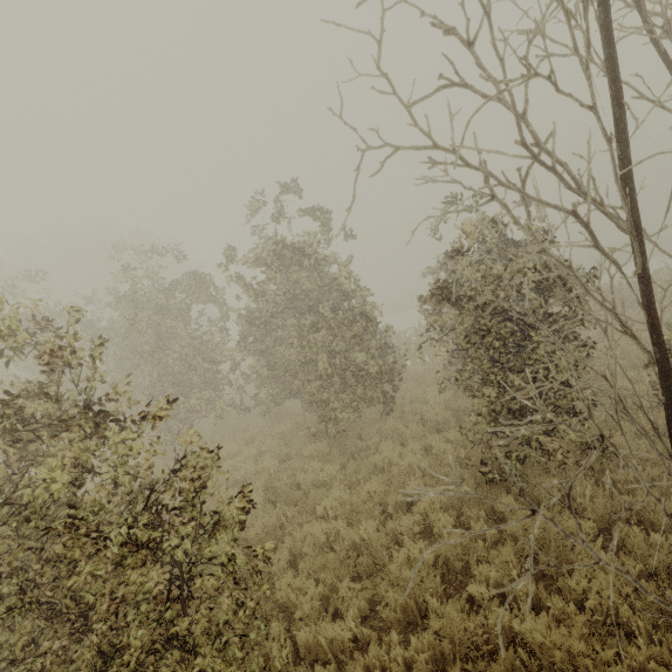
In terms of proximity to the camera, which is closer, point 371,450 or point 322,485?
point 322,485

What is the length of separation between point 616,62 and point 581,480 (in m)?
5.84

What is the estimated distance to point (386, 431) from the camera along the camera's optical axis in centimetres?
969

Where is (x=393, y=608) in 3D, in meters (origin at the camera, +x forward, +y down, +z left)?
(4.81, 3.56, -0.76)

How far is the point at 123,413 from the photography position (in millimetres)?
4532

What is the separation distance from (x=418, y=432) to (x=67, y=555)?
781 centimetres

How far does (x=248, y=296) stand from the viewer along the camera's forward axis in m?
10.7

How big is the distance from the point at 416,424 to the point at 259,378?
16.3 ft

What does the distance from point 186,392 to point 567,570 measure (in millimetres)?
11303

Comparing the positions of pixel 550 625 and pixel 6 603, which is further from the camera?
pixel 550 625

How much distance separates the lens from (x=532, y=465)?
7.00 meters

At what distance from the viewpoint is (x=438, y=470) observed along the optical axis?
25.2 feet

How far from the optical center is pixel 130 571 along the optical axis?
8.69 feet

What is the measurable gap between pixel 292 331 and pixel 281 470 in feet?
12.0

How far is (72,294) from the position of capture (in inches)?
1334

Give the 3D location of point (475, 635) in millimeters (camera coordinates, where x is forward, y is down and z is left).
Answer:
(4136, 3376, -1580)

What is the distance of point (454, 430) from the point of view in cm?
912

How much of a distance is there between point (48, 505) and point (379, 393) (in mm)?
8255

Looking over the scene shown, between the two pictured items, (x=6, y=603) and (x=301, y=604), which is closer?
(x=6, y=603)

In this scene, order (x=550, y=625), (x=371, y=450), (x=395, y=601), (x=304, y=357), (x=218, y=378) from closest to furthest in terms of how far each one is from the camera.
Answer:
(x=550, y=625) → (x=395, y=601) → (x=371, y=450) → (x=304, y=357) → (x=218, y=378)

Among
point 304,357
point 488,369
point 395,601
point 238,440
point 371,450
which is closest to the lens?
point 395,601
